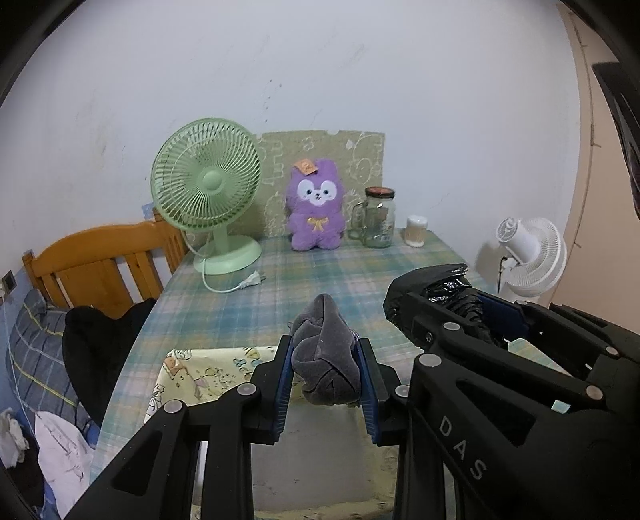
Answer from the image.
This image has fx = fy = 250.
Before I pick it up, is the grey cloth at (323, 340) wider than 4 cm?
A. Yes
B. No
B
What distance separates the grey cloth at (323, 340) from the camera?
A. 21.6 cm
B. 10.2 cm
B
